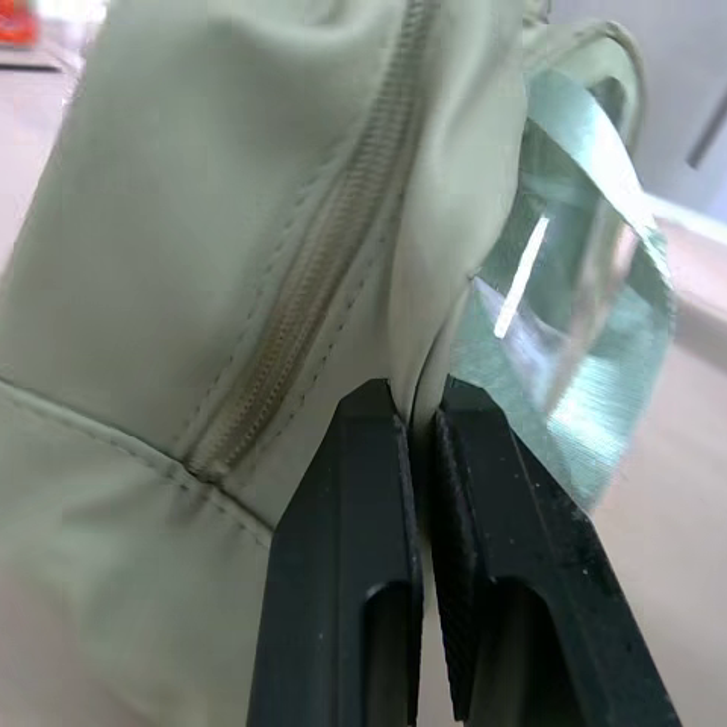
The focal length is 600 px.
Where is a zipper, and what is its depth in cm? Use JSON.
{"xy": [341, 226], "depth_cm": 9.7}
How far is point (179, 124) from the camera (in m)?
0.099
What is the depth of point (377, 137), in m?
0.094
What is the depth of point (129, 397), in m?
0.108
